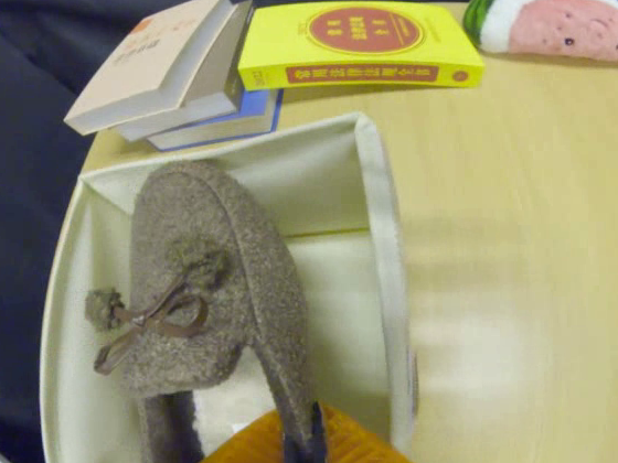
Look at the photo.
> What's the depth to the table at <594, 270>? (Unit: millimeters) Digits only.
240
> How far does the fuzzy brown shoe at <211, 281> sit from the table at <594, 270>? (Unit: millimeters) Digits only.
312
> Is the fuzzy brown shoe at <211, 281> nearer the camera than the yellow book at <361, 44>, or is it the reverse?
fuzzy brown shoe
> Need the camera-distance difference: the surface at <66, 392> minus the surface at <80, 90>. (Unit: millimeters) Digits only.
-580
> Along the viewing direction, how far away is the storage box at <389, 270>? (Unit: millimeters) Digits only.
129
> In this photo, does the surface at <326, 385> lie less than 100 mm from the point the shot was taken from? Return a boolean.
false
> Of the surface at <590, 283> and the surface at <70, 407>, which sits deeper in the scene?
surface at <590, 283>
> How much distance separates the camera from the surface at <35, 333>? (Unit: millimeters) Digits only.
710
